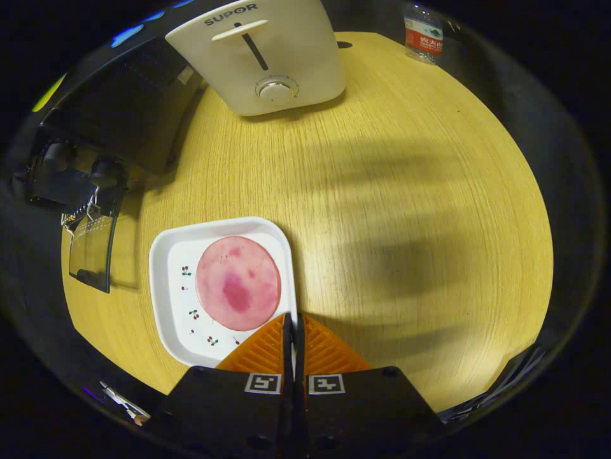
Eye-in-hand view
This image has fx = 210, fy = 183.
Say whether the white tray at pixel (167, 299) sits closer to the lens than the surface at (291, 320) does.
No.
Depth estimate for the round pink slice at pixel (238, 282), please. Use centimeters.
15.0
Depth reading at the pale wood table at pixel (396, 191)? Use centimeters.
14.7
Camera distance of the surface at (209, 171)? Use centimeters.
18.7
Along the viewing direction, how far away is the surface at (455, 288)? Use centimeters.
11.9
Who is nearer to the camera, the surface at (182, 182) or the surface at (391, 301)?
surface at (391, 301)
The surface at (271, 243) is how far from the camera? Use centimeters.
15.6
